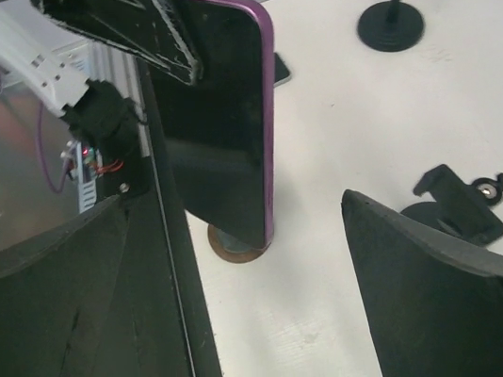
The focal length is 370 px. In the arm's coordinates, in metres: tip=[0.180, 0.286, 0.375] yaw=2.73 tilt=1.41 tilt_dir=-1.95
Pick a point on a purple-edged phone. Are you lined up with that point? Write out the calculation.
Purple-edged phone: pixel (216, 120)
Spot straight below the gripper: (286, 316)
Error right in the image: about -0.009 m
Error up in the image: about 0.044 m
Image right, in the arm's axes = (cos(yaw), sin(yaw)) = (cos(2.73), sin(2.73)) = (-0.916, 0.400)
Image up, in the arm's axes = (-sin(yaw), cos(yaw)) = (-0.400, -0.916)
Move = error right * image right + error up * image up = -0.009 * (-0.916, 0.400) + 0.044 * (-0.400, -0.916) = (-0.009, -0.044) m
Goal = tip + move = (0.180, 0.286) + (-0.009, -0.044) = (0.171, 0.242) m
Distance to move = sqrt((-0.009)^2 + (-0.044)^2) = 0.045 m
Lined up (within 0.02 m)? 0.045 >= 0.02, so no
